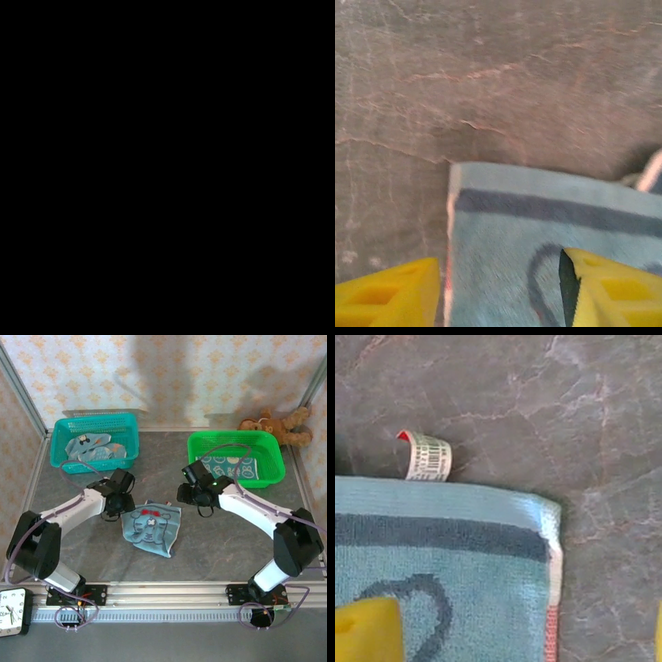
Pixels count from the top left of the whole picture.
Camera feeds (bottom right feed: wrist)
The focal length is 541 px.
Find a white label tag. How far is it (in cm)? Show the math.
Location: (426, 456)
Edge pixels: (424, 434), (424, 480)
Span in pixels = 480 − 434 = 46 px
True span ≈ 1.7 cm
Distance from the camera = focal length × true span ÷ span in pixels = 541 × 1.7 ÷ 46 = 20.0 cm
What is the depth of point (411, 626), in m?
0.201
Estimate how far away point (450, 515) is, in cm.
20.8
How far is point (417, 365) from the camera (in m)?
0.217
